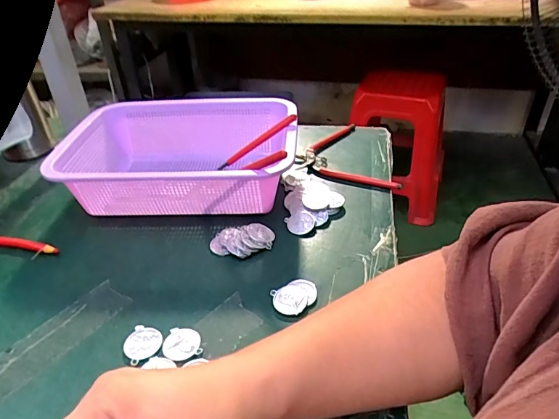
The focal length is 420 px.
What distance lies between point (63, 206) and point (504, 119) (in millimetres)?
2275

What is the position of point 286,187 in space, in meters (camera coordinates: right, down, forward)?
(0.008, -0.026, 0.508)

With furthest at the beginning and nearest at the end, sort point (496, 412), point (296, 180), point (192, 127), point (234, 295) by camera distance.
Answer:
point (192, 127), point (296, 180), point (234, 295), point (496, 412)

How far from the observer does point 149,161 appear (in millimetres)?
581

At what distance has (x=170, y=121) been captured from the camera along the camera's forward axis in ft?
1.845

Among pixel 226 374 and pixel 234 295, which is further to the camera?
pixel 234 295

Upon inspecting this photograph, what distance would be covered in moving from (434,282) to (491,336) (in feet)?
0.156

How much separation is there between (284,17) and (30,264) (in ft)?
3.242

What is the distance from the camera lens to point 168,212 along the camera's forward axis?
0.470m

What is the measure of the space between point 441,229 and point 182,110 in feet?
4.486

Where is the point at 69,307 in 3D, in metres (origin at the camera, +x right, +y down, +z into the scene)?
(-0.189, 0.089, 0.382)

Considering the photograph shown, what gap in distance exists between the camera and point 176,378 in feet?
0.680

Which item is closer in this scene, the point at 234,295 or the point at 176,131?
the point at 234,295

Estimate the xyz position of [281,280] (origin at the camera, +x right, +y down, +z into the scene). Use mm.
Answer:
(2, 66, 393)

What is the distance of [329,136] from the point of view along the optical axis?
616 millimetres

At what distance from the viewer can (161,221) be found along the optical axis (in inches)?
18.48

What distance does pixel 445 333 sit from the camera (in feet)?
0.902

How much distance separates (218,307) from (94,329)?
0.104 m

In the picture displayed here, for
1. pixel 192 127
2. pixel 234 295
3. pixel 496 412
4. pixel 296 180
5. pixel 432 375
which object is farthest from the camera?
pixel 192 127

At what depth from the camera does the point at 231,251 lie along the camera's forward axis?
0.420 m

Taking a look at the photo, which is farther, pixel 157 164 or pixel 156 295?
pixel 157 164

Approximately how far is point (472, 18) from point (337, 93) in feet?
2.717

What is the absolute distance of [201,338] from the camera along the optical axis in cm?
34.4
